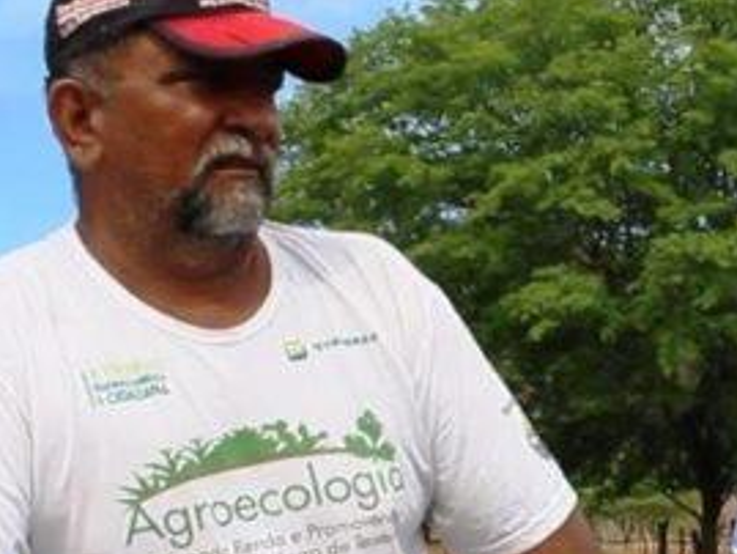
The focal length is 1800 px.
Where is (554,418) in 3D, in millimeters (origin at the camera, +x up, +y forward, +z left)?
(-2113, 26853, -2785)

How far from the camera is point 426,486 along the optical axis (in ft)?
8.08

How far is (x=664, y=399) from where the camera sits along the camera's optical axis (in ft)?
83.0

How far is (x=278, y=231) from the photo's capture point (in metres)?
2.64

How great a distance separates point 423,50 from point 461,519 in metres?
26.2

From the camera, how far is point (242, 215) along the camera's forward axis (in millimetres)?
2373

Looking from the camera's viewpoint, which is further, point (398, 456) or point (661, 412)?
point (661, 412)

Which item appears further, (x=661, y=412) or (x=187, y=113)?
(x=661, y=412)

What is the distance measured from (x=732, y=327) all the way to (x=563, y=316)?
2584 millimetres

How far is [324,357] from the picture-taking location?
7.86ft

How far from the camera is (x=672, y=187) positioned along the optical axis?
25.7 metres

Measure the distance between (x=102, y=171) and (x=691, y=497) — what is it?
3748 centimetres

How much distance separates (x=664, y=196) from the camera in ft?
81.3

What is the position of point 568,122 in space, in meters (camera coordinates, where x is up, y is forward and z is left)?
(2.24, 26.01, -2.89)

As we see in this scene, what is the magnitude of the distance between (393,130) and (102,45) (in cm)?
2574

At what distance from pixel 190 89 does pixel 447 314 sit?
48 cm

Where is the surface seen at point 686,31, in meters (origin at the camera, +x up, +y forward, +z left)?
(3.75, 27.30, -4.84)

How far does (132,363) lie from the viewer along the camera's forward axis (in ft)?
7.57

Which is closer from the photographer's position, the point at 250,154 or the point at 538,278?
the point at 250,154

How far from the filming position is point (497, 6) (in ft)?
93.3

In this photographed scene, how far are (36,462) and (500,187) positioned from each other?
2263 cm
